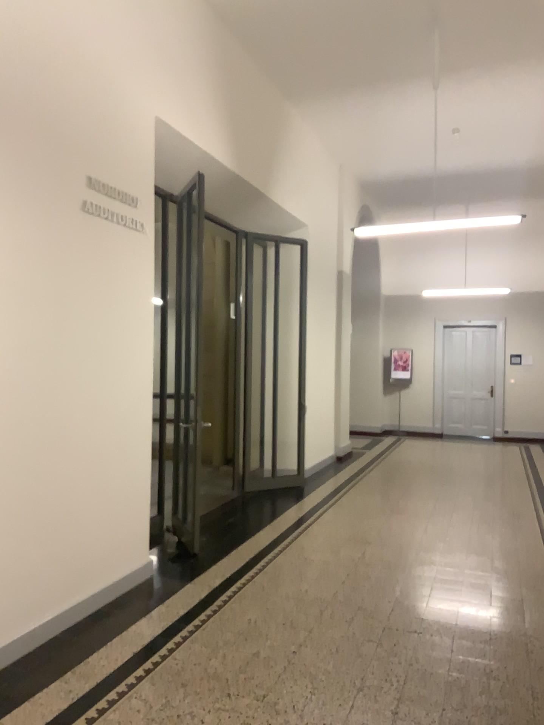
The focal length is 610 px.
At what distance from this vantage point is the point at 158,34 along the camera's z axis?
14.8 feet

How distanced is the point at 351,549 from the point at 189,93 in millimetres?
3927

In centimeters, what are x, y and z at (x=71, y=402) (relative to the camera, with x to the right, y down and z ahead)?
(-119, 28, 361)

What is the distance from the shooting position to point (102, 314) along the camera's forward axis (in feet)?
12.8

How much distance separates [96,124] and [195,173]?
3.96 ft

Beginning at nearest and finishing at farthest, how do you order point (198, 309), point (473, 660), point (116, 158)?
point (473, 660), point (116, 158), point (198, 309)

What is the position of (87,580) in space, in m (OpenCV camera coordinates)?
(-1.14, 1.41, 3.80)

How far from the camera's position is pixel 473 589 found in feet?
13.9

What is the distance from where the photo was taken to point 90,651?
3301mm

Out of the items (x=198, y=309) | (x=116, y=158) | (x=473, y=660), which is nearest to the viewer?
(x=473, y=660)

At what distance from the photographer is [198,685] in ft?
9.62

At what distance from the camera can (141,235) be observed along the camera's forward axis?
14.3 ft

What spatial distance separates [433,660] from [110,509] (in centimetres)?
217

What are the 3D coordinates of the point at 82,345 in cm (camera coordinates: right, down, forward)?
(-115, -6, 371)

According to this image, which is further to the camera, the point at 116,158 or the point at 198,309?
the point at 198,309

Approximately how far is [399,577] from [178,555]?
1667mm

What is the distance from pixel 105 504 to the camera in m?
3.97

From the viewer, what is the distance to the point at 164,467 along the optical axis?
15.3ft

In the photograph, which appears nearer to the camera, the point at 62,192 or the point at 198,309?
the point at 62,192

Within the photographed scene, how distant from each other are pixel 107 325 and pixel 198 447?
4.68 feet

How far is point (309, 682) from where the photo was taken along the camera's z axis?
298 cm

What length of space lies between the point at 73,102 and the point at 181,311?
1641 millimetres
